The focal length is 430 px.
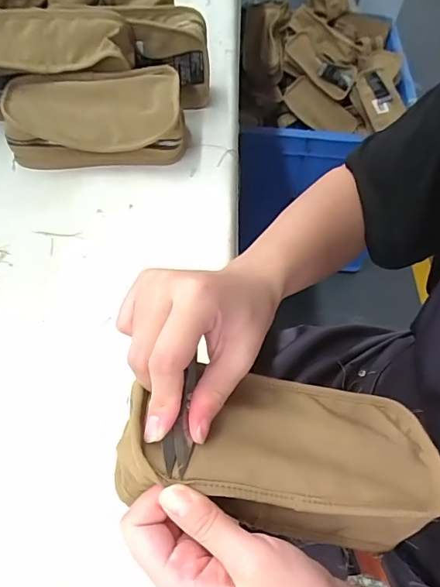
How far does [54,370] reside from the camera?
35.0 centimetres

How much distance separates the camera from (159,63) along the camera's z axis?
0.527 metres

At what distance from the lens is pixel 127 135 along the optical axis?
49.3cm

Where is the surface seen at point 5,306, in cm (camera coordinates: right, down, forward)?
(-19.3, 1.6, 38.7)

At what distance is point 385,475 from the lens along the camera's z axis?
0.238 m

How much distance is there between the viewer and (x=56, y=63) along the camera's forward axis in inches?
20.07

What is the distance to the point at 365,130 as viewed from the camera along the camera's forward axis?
3.813 feet

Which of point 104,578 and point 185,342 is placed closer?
point 185,342

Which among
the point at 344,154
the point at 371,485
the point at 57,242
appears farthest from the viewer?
the point at 344,154

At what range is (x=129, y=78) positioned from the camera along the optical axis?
0.505 metres

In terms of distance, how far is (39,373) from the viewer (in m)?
0.347

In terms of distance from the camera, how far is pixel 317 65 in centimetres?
117.5

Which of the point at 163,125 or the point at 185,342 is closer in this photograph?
the point at 185,342

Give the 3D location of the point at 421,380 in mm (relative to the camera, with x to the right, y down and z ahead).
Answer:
(150, 68, 320)

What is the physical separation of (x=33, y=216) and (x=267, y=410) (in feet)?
1.094

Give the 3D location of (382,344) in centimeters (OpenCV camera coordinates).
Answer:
(19.4, 6.8, 52.3)

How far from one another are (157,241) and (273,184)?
72.4 centimetres

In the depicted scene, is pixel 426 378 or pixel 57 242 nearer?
pixel 426 378

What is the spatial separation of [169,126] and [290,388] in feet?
1.064

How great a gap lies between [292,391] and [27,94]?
44.8 centimetres

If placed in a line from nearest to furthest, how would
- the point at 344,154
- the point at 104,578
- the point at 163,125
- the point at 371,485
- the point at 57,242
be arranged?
1. the point at 371,485
2. the point at 104,578
3. the point at 57,242
4. the point at 163,125
5. the point at 344,154

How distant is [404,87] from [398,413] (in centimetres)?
110.7

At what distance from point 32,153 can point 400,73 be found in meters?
0.989
